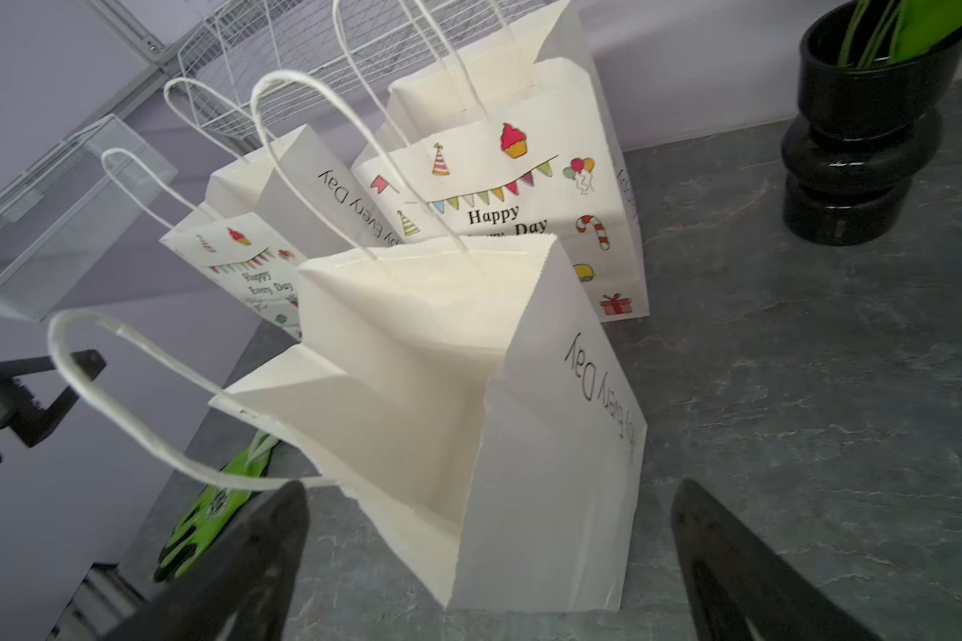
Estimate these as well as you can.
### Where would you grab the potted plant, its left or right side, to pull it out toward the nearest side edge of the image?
Right.

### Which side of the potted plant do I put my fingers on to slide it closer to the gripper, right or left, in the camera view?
Right.

